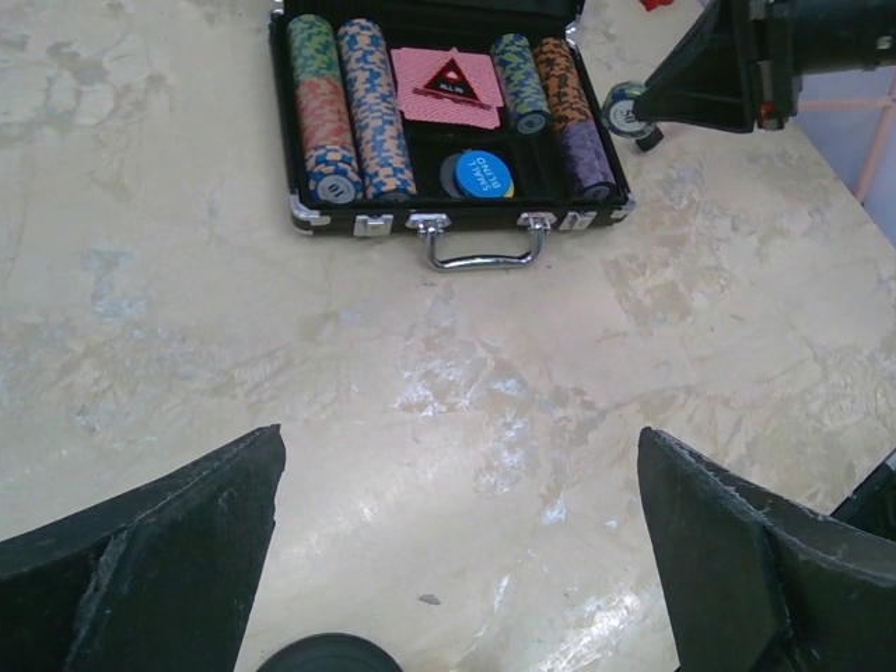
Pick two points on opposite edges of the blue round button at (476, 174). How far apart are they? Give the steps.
True span ≈ 4.9 cm
Edge pixels: (455, 174), (510, 174)
Span in pixels = 510 - 455 = 55 px
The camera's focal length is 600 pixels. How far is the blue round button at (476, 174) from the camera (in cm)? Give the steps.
Depth = focal length · true span / span in pixels = 600 · 4.9 / 55 = 53.5 cm
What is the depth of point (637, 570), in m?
0.45
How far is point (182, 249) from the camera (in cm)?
43.5
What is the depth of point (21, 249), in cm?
40.0
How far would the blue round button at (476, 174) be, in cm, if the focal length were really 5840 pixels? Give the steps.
Depth = focal length · true span / span in pixels = 5840 · 4.9 / 55 = 520.3 cm
